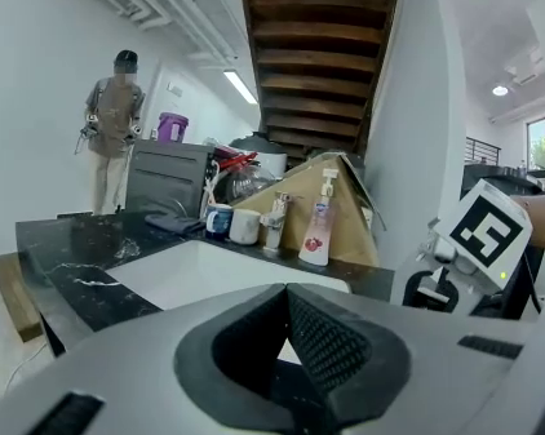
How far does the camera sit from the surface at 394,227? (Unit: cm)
The surface at 394,227 sits about 111.2 cm away.
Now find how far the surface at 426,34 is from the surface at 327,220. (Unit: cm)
It comes to 131.7 cm.
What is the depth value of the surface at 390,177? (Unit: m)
It's about 1.317 m away.
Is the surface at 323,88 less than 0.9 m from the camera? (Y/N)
N
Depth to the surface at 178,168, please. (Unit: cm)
81.0 cm.
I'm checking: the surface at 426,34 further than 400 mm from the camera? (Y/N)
Y
